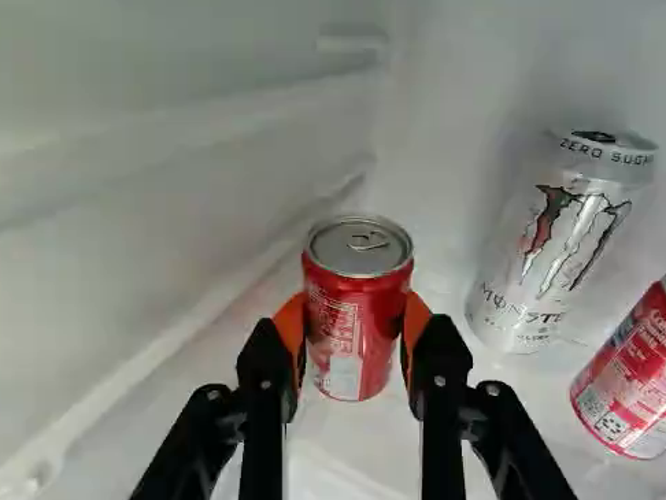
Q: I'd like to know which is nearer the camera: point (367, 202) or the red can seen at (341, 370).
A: red can seen at (341, 370)
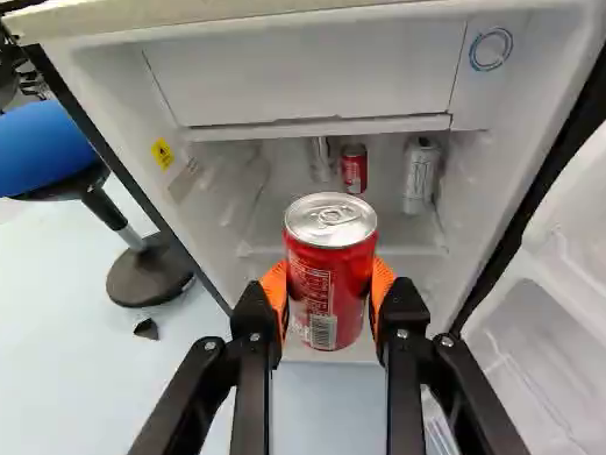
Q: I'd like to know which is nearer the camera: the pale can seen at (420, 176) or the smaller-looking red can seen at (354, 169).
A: pale can
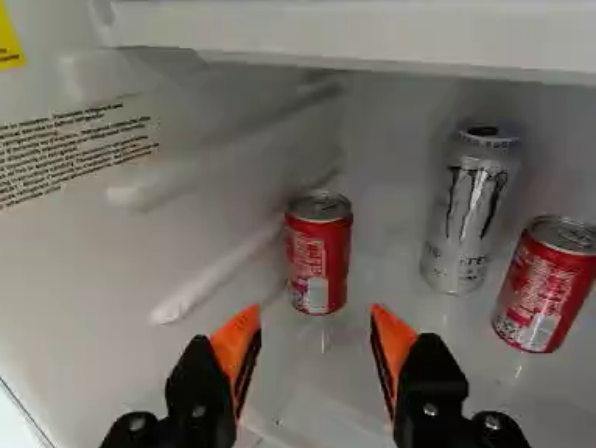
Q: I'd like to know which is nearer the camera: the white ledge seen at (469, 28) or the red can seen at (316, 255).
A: white ledge
